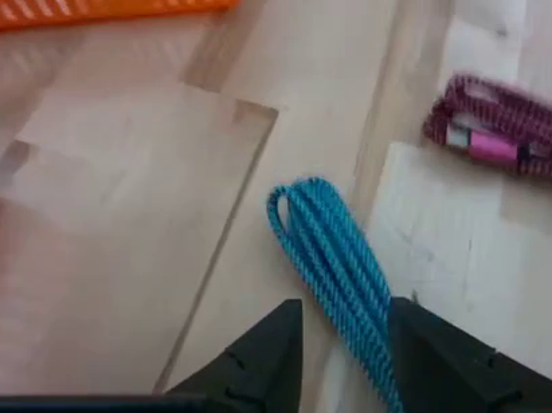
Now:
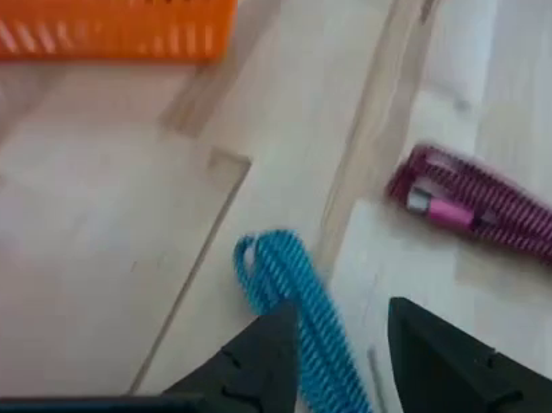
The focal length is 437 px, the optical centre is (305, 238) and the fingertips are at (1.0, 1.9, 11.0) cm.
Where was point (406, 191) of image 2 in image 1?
[443, 127]
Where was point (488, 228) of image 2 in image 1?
[536, 161]
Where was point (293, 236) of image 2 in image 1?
[326, 183]
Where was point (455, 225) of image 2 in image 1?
[500, 161]
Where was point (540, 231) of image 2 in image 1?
out of view
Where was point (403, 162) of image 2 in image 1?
[439, 98]
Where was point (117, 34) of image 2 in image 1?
out of view
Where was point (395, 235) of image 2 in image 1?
[434, 175]
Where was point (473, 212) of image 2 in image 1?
[518, 145]
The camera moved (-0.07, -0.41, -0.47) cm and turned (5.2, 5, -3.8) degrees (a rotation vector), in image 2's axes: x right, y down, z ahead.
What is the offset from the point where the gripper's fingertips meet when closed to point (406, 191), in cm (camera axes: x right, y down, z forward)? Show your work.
Same point in image 1: (443, 127)
Lens distortion: small
With the camera's turn undone = (443, 127) rotated by (-5.2, -5, 3.8) degrees = (405, 178)
Disparity in y = 178 − 191 = -13 px
Pixels from centre = 178 − 238 = -60 px
Depth = (focal length × move down − pixels from centre × move ahead) / disparity = (437 × (-0.41) − (-60) × (-0.47)) / (-13) = (-179.17 − 28.2) / (-13) = -207.37 / (-13) = 16.0 cm
Right of the camera = (x − centre x) × depth / focal length = (406 − 305) × 16.0 / 437 = 3.7 cm
Down from the camera = (y − centre y) × depth / focal length = (191 − 238) × 16.0 / 437 = -1.7 cm
From the fingertips = (right, down, depth) − fingertips = (3.7, -1.7, 16.0) − (1.0, 1.9, 11.0) = (2.7, -3.6, 5.0) cm
Between the fingers? no
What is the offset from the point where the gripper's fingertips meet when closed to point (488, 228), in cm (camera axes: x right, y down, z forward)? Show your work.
Same point in image 1: (536, 161)
Lens distortion: small
With the camera's turn undone = (536, 161) rotated by (-5.2, -5, 3.8) degrees = (490, 217)
Disparity in y = 217 − 228 = -11 px
Pixels from centre = 217 − 238 = -21 px
Depth = (focal length × move down − pixels from centre × move ahead) / disparity = (437 × (-0.41) − (-21) × (-0.47)) / (-11) = (-179.17 − 9.87) / (-11) = -189.04 / (-11) = 17.2 cm
Right of the camera = (x − centre x) × depth / focal length = (488 − 305) × 17.2 / 437 = 7.2 cm
Down from the camera = (y − centre y) × depth / focal length = (228 − 238) × 17.2 / 437 = -0.4 cm
From the fingertips = (right, down, depth) − fingertips = (7.2, -0.4, 17.2) − (1.0, 1.9, 11.0) = (6.2, -2.3, 6.2) cm
Between the fingers? no
